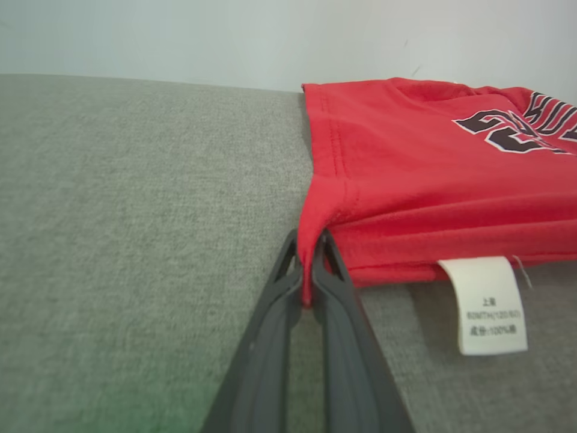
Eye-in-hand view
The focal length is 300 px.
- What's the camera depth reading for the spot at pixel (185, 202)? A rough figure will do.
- ~0.14 m
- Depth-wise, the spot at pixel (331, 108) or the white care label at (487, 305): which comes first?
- the white care label at (487, 305)
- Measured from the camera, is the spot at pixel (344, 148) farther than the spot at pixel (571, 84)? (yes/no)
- no
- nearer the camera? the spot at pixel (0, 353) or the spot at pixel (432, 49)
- the spot at pixel (0, 353)
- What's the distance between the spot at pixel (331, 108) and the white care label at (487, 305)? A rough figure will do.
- ~0.18 m
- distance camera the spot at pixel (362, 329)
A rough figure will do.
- ~0.06 m
